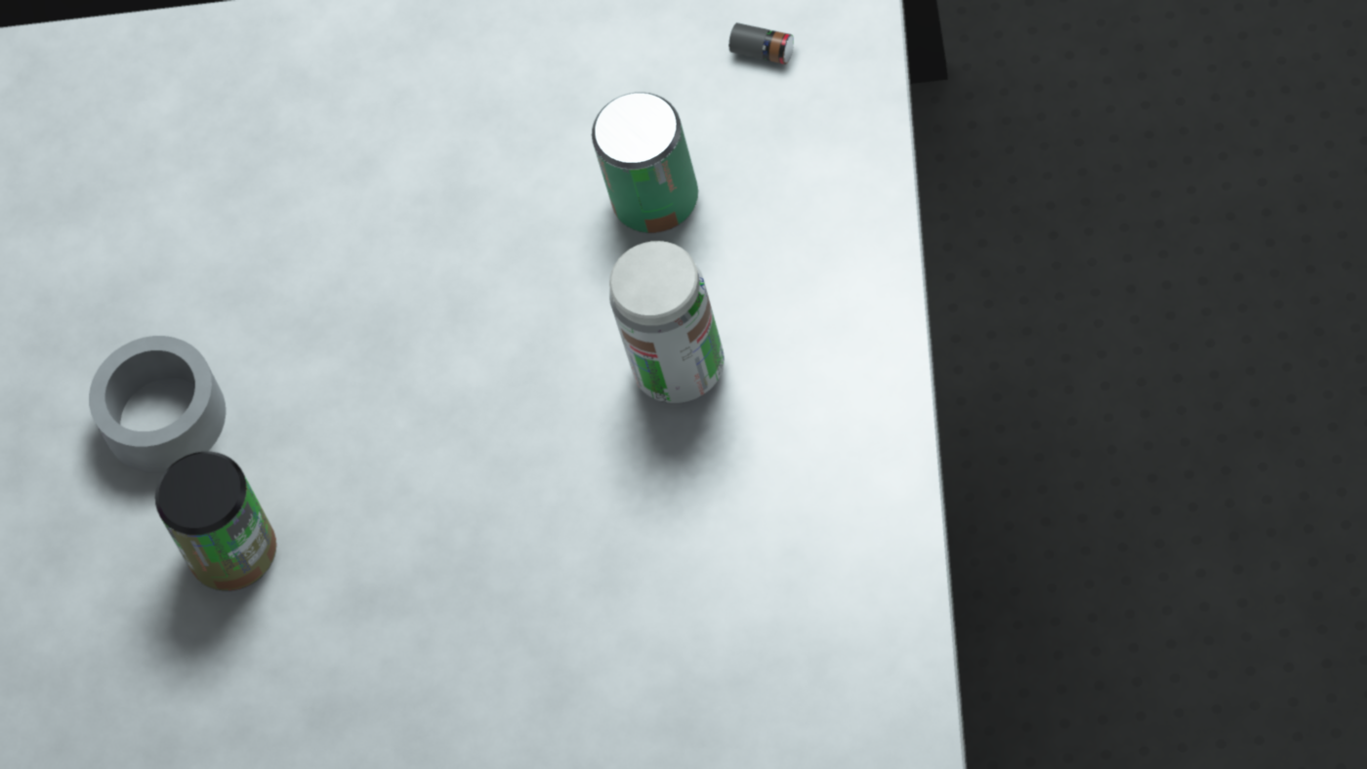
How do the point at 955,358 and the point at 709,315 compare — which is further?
the point at 955,358

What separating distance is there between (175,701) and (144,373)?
29.6 cm

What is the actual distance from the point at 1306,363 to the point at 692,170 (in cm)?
88.9

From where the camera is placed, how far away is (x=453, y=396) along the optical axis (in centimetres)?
319.4

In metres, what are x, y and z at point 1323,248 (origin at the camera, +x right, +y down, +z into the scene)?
(0.643, -0.137, 3.907)

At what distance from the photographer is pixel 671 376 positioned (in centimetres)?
311.5

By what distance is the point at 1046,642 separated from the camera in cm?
374.3

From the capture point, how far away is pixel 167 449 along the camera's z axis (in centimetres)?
316.6

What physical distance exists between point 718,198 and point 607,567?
34.9cm

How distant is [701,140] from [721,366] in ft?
0.751

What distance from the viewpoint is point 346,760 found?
10.004ft

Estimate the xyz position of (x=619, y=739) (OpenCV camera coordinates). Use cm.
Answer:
(-5.0, 27.6, 302.5)

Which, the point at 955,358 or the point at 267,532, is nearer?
the point at 267,532

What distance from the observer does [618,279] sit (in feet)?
10.035

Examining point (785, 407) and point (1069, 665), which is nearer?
point (785, 407)

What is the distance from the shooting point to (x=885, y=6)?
331.8 cm

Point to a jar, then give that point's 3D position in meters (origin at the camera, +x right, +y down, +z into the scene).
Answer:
[666, 322], at (-0.013, -0.049, 3.047)

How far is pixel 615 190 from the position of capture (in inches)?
125.77
